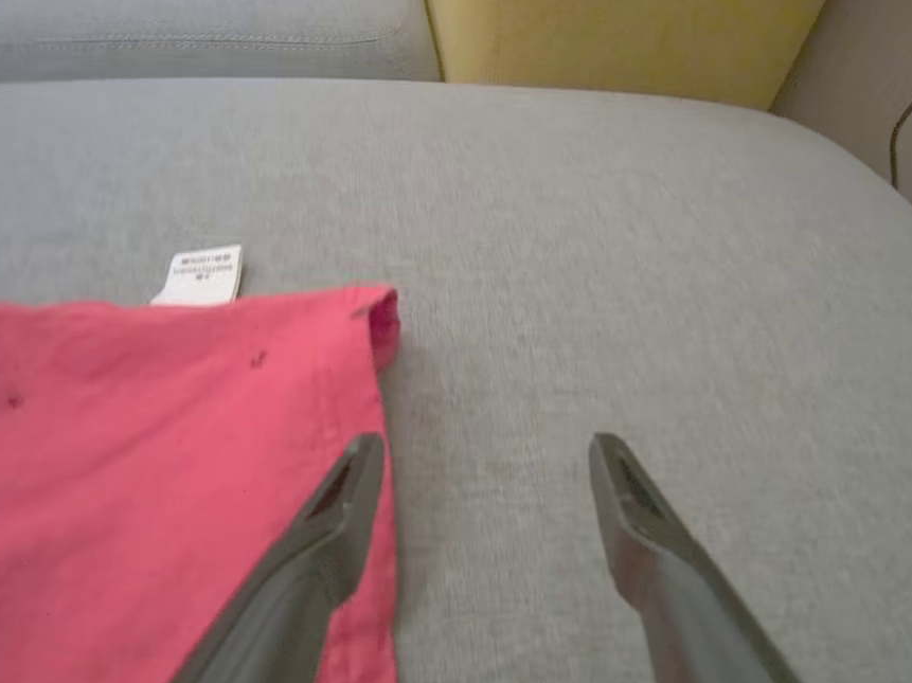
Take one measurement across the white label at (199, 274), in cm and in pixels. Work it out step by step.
True span: about 2.7 cm
Edge pixels: (167, 274), (242, 274)
Span in the image = 242 - 167 = 75 px
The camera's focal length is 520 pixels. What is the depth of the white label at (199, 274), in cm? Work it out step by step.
Distance from the camera = focal length * true span / span in the image = 520 * 2.7 / 75 = 18.7 cm
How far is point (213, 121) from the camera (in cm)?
25.9
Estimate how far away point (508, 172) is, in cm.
25.7
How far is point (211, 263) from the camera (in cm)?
19.1
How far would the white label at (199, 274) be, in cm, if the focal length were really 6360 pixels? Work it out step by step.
Distance from the camera = focal length * true span / span in the image = 6360 * 2.7 / 75 = 229.0 cm
